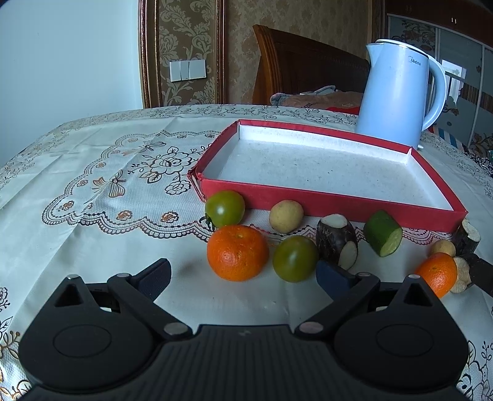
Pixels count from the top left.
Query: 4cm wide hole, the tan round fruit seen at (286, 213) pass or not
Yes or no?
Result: Yes
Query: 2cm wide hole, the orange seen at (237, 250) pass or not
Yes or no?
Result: No
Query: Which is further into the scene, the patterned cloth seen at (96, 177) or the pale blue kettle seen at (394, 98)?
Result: The pale blue kettle
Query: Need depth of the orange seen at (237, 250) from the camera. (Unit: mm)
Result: About 148mm
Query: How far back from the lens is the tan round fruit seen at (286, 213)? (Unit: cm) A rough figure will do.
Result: About 19cm
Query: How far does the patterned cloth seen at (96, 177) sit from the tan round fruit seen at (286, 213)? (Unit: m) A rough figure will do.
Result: About 0.26m
